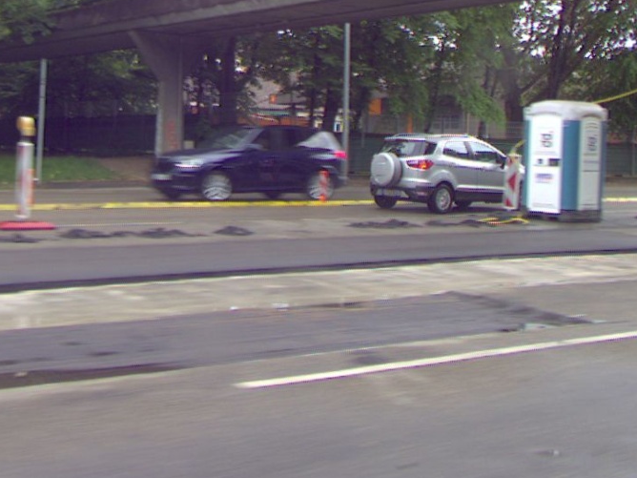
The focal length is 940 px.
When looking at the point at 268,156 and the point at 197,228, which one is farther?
the point at 268,156

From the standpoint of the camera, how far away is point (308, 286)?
9807mm

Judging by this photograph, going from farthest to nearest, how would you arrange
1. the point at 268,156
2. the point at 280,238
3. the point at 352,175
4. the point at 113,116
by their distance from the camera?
the point at 113,116 → the point at 268,156 → the point at 352,175 → the point at 280,238

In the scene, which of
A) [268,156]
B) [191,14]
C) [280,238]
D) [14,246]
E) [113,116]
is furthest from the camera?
[113,116]

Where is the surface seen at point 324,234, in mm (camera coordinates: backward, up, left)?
(-14085, 66, -57)

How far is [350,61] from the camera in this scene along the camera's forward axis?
31978 millimetres

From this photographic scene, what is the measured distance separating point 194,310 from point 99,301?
966 mm

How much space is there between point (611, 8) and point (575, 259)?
34280 millimetres

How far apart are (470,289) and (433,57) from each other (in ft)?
93.0

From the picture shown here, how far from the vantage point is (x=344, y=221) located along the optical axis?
16.1m

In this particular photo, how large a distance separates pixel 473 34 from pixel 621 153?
14.6 m

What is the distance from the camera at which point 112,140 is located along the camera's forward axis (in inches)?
1494

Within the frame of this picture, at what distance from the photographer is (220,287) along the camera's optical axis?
946 centimetres

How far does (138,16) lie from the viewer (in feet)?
96.8

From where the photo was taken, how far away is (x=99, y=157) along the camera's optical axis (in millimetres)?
31981

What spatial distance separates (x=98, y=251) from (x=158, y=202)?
7179 millimetres

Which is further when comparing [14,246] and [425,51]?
[425,51]

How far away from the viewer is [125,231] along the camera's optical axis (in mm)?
13153

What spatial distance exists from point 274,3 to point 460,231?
12.0 m

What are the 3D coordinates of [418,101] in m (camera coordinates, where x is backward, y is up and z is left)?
(-36.73, 5.05, -3.67)

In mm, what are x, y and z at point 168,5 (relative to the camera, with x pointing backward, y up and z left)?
(-27958, 6819, 4534)

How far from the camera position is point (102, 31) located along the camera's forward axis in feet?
109

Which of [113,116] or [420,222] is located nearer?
[420,222]
